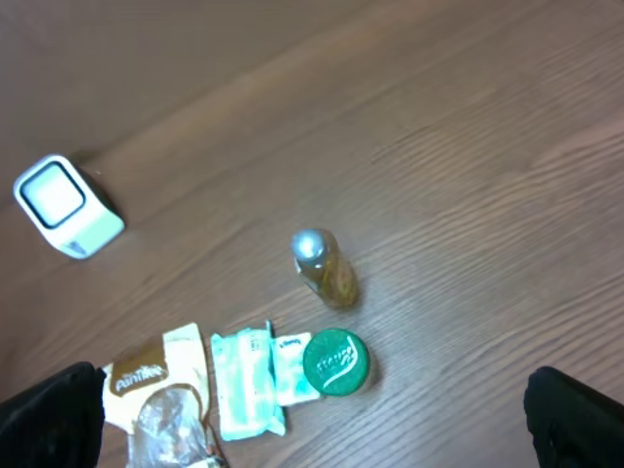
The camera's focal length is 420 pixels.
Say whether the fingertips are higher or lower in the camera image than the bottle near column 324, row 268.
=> lower
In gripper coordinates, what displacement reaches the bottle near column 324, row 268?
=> left 0.3 cm / down 12.6 cm / forward 27.8 cm
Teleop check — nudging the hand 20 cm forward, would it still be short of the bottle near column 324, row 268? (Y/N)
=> Y
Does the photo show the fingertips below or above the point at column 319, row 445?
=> above
